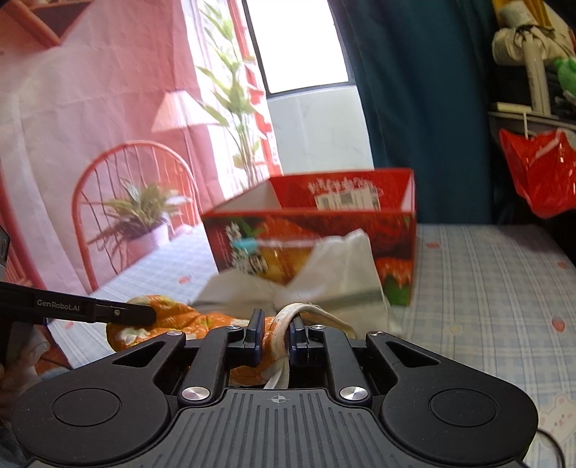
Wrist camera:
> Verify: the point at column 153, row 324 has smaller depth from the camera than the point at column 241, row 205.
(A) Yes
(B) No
A
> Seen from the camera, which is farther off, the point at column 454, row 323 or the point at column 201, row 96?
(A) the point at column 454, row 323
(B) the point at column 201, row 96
B
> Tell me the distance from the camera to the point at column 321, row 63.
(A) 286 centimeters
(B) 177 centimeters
B
